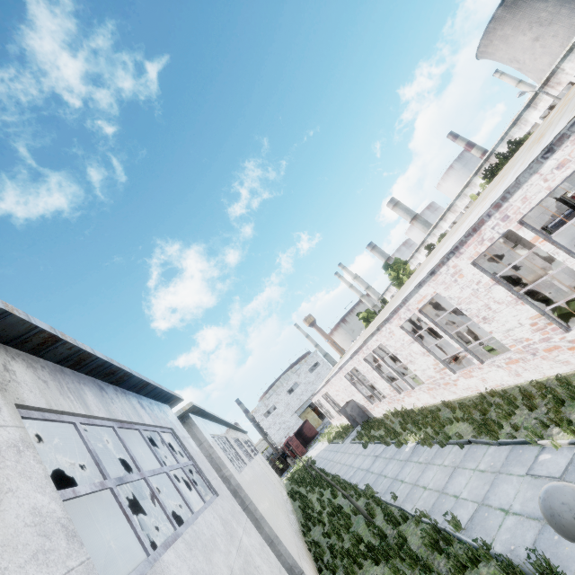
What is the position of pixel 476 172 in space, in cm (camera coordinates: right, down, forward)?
(2568, -1555, 3903)

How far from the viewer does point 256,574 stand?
5609mm

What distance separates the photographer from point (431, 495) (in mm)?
9680

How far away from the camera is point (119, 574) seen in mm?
7332

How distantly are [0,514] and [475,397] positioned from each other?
15128mm

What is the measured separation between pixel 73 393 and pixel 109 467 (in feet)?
19.3

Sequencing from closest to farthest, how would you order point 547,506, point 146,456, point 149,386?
point 547,506
point 149,386
point 146,456

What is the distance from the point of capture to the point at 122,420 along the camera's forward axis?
17.1 ft

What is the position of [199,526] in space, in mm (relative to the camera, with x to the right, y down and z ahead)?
(-1490, 4058, 4891)

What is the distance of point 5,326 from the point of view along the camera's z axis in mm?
3406

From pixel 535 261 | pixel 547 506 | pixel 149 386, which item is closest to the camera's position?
pixel 547 506

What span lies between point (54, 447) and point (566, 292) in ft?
55.8

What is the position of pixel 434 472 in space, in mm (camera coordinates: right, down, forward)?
(5449, 6848, 10664)

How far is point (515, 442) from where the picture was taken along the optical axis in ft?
27.0

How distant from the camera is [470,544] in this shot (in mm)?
6777

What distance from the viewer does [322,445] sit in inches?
1470

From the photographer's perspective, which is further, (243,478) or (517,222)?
(243,478)

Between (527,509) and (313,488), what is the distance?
1980 cm

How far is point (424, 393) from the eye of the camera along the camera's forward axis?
1627 cm

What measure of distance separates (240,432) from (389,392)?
20.1 m

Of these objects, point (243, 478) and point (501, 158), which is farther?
point (501, 158)

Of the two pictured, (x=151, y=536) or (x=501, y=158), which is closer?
(x=151, y=536)

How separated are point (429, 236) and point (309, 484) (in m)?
43.5
